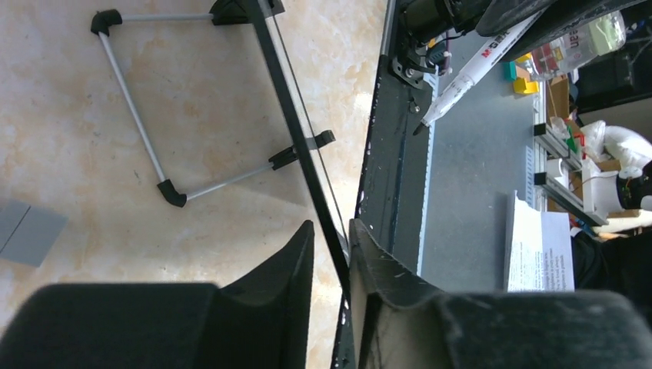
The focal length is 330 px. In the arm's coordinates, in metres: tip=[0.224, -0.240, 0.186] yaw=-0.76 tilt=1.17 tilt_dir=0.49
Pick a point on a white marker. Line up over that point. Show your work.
White marker: at (485, 59)
Going straight down, the gripper lands at: (212, 238)
Offset right in the picture ≈ 0.051 m
Offset up in the picture ≈ 0.076 m
Picture right, in the arm's axes = (cos(yaw), sin(yaw)) = (cos(-0.76), sin(-0.76)) = (0.725, -0.689)
Picture up, in the arm's axes = (-sin(yaw), cos(yaw)) = (0.689, 0.725)
Move = offset right × picture right + offset up × picture up = 0.051 × (0.725, -0.689) + 0.076 × (0.689, 0.725) = (0.089, 0.020) m
New position = tip + move = (0.224, -0.240) + (0.089, 0.020) = (0.313, -0.220) m
Length of the move = √(0.089² + 0.020²) = 0.091 m
Lined up already (within 0.02 m)? 0.091 ≥ 0.02, so no
